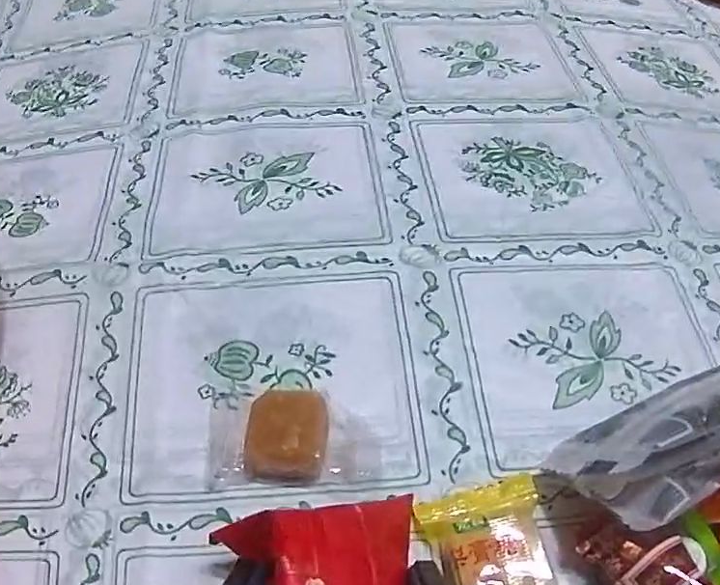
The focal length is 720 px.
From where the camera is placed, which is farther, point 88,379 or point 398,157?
point 398,157

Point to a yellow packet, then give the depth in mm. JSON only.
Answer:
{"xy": [493, 553], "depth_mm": 162}

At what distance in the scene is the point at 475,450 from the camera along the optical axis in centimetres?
19.3

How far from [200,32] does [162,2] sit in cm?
4.7

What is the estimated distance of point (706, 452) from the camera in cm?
15.6

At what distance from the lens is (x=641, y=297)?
0.231 metres

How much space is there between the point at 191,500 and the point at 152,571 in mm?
22

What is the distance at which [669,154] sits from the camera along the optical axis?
285 millimetres

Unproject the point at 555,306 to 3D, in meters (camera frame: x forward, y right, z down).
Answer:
(0.227, 0.063, 0.003)

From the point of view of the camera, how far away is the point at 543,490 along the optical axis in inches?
7.29

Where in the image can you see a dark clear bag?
[706,428]

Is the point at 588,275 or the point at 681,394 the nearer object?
the point at 681,394

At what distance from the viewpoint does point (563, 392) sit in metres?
0.206

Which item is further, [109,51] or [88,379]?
[109,51]

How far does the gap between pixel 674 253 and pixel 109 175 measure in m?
0.215

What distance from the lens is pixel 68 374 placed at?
0.681 feet

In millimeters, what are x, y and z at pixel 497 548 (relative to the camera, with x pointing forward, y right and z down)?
(163, 34, 61)

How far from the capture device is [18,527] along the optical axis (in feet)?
0.570

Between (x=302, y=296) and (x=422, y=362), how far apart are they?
0.044 m
